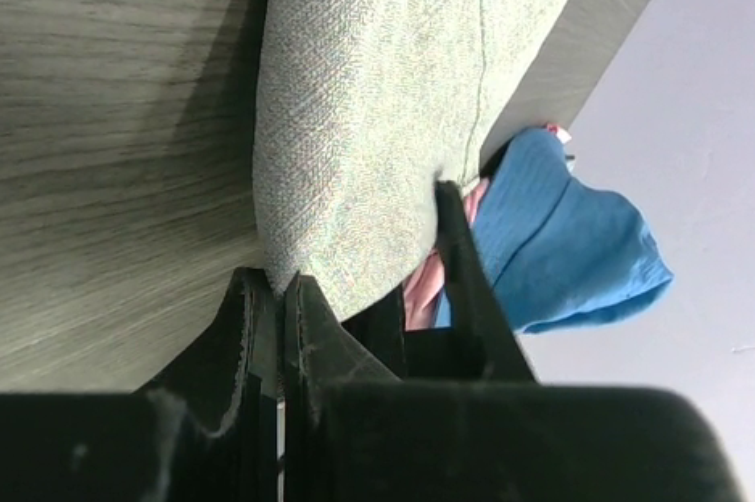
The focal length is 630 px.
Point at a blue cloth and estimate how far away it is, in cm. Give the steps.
Position in the image: (570, 256)
Opposite edges: (512, 143), (602, 322)
Span in pixels = √((602 - 512)² + (322 - 143)²) = 200 px
True span ≈ 15.4 cm
Depth = focal length · true span / span in pixels = 630 · 15.4 / 200 = 48.5 cm
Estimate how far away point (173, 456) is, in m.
0.03
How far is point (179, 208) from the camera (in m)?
0.16
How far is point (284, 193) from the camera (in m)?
0.15
